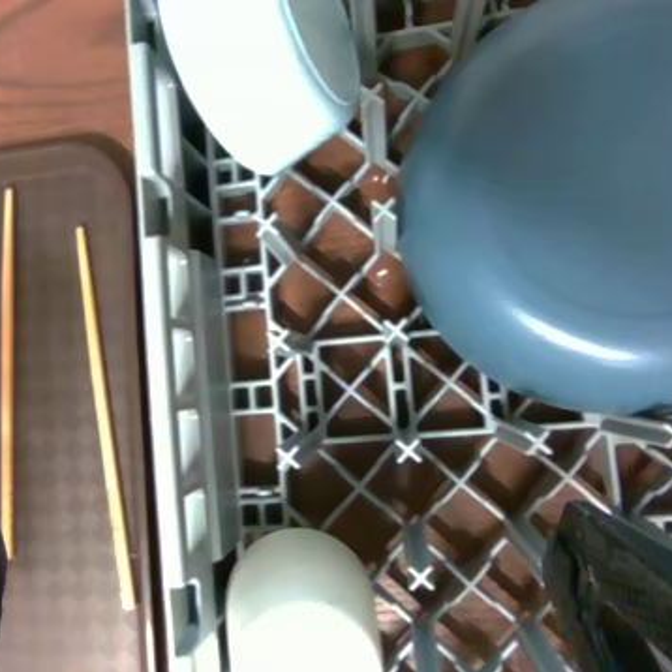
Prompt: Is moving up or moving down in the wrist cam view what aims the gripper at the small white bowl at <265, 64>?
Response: Up.

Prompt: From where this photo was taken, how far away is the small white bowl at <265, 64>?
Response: 250 millimeters.

